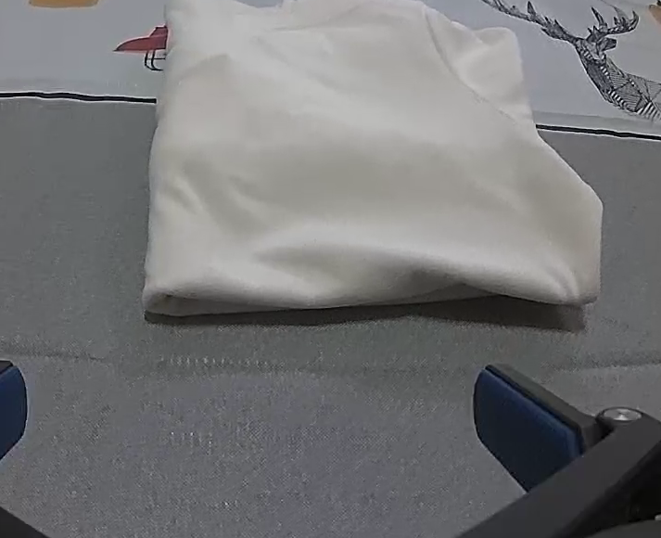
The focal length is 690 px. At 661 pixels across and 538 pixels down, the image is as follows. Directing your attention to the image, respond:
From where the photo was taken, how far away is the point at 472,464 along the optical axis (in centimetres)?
30.4

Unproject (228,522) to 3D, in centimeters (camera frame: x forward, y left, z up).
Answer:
(27.3, 4.1, -10.7)

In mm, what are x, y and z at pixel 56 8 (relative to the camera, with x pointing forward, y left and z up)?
(515, 229, 218)

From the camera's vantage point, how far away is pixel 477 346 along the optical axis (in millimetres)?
348

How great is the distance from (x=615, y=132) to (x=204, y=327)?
351 millimetres

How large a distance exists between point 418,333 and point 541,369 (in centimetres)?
6.8

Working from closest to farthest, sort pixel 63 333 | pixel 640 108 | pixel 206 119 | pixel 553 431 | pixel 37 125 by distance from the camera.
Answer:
pixel 553 431 → pixel 63 333 → pixel 206 119 → pixel 37 125 → pixel 640 108

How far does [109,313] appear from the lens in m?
0.33

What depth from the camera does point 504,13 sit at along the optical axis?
0.59 m

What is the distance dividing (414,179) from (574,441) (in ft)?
0.91

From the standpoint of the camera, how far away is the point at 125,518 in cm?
26.7

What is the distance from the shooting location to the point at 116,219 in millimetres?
373

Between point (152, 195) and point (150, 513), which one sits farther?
point (152, 195)

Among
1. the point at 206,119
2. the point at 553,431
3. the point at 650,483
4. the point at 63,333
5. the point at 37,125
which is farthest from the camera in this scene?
the point at 37,125

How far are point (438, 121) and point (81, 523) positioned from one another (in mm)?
286

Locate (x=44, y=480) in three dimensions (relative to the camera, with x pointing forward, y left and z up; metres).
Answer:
(0.271, 0.122, -0.095)

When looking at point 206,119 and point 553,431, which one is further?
point 206,119

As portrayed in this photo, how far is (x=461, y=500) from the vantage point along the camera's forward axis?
29.2cm

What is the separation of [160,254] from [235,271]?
3.8cm

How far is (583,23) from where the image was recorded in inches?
23.85

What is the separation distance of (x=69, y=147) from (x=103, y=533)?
0.815 ft

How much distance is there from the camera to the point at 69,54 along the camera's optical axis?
0.47m

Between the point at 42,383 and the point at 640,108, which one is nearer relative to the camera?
the point at 42,383
